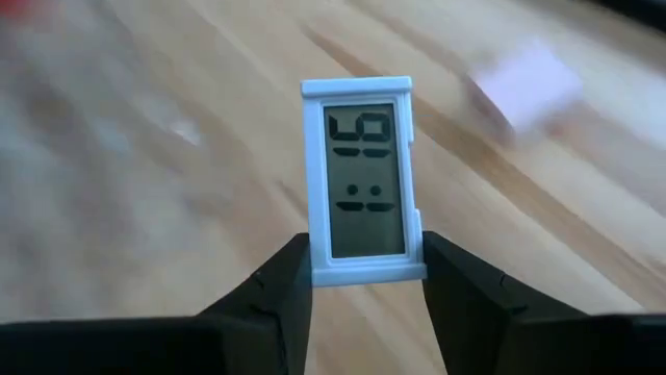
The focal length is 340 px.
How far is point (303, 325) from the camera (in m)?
0.08
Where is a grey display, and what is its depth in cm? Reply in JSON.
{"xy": [361, 142], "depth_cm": 10.0}
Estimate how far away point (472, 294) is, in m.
0.07
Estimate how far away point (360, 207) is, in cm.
9.9
